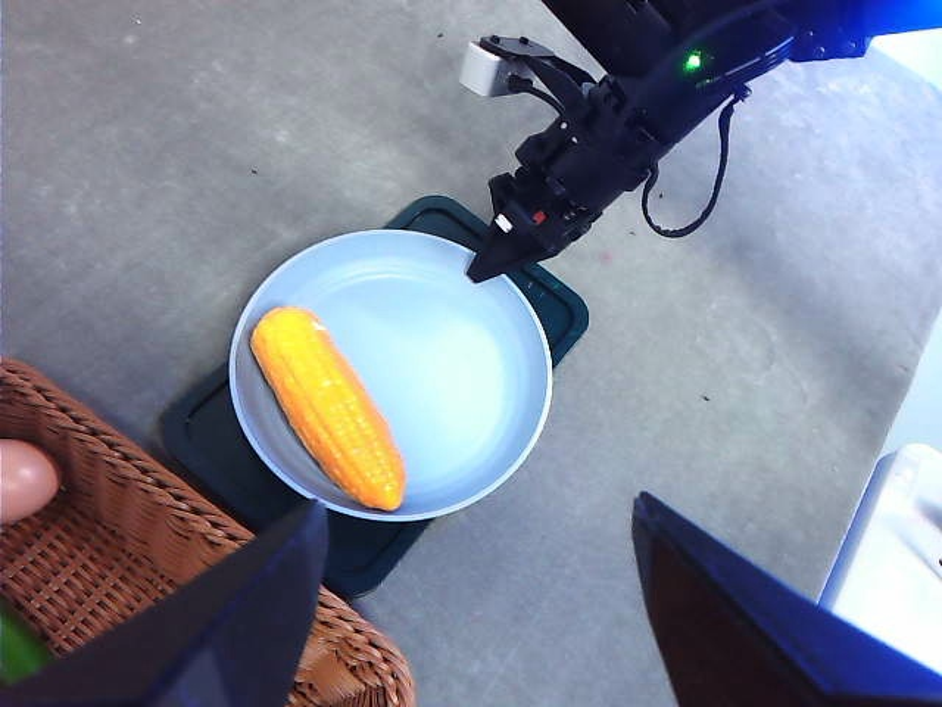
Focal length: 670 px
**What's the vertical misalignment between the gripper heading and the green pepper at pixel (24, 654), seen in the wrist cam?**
0.170 m down.

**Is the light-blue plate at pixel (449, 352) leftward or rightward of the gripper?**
For the light-blue plate at pixel (449, 352), it's left.

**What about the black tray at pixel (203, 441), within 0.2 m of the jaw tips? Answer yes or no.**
No

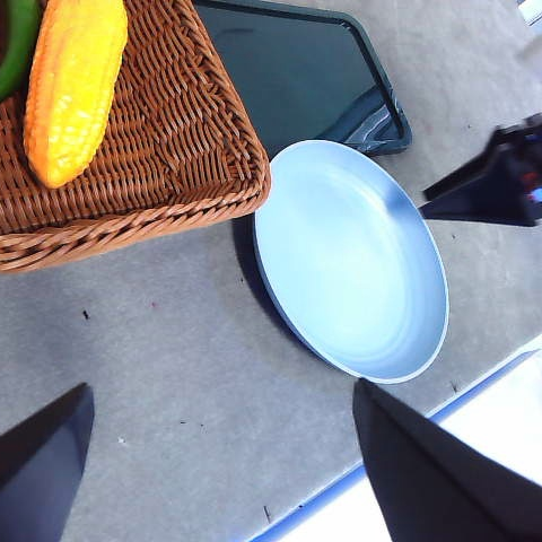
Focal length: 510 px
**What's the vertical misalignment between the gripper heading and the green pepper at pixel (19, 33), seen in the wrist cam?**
0.096 m up.

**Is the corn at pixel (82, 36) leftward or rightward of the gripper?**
For the corn at pixel (82, 36), it's left.

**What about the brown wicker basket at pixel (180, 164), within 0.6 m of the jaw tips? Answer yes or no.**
Yes

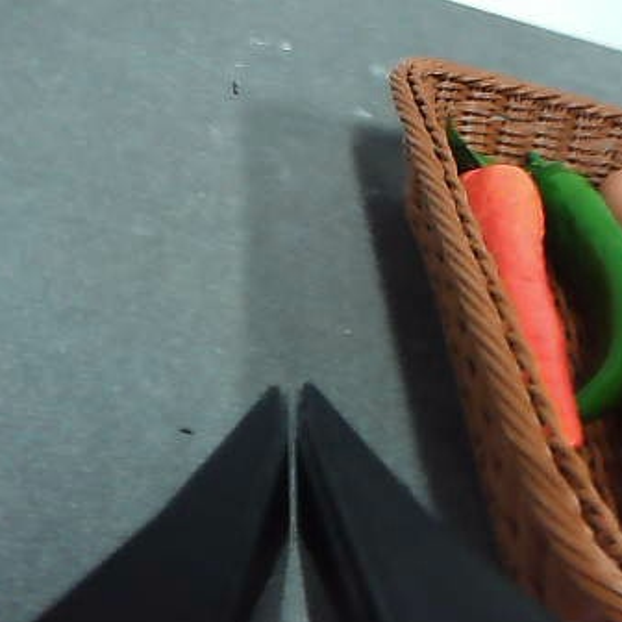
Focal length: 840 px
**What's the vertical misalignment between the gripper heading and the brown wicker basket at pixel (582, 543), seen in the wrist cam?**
0.070 m down.

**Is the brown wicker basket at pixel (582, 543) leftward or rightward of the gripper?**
For the brown wicker basket at pixel (582, 543), it's right.

